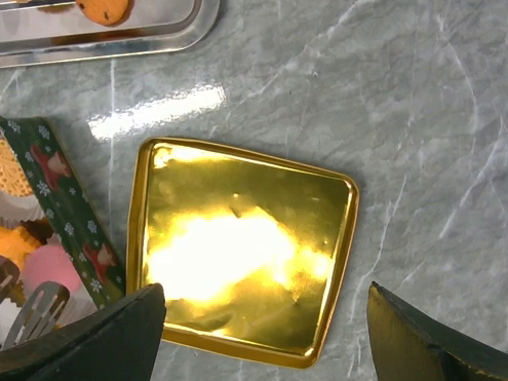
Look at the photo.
The remaining forward travel before the fingers are even with the round orange cookie at (4, 169) is 0.170 m.
To line the gripper up with the round orange cookie at (4, 169), it needs to move 0.217 m left.
